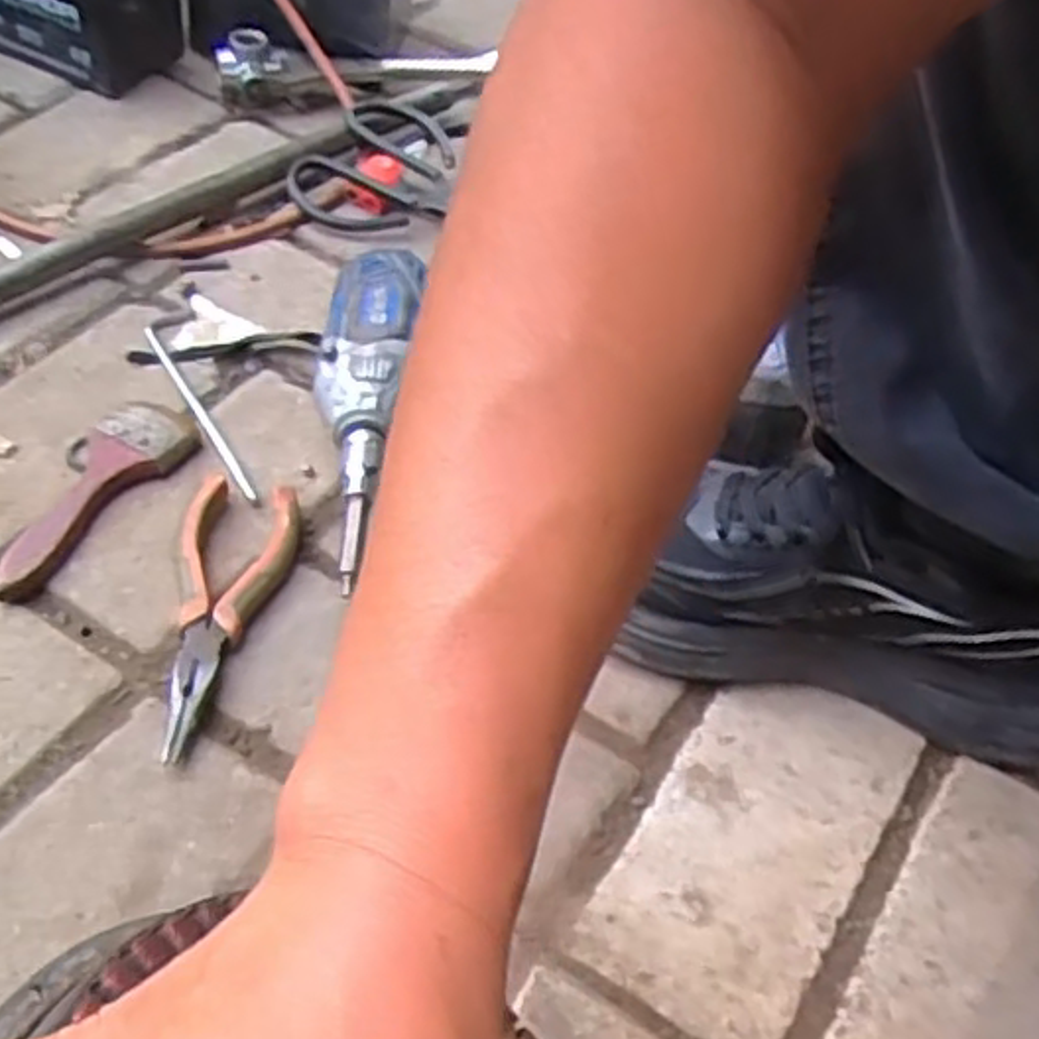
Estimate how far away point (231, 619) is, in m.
0.490
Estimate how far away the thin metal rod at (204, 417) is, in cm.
59.0
